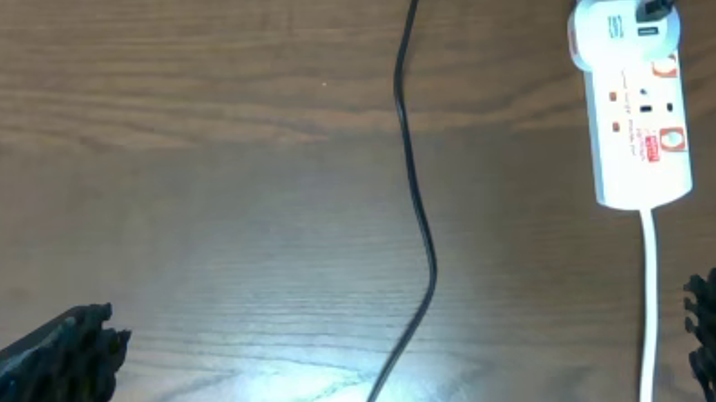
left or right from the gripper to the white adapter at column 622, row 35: Right
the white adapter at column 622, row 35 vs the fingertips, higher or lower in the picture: Higher
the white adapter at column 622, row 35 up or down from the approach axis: Down
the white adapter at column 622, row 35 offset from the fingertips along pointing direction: 314 mm
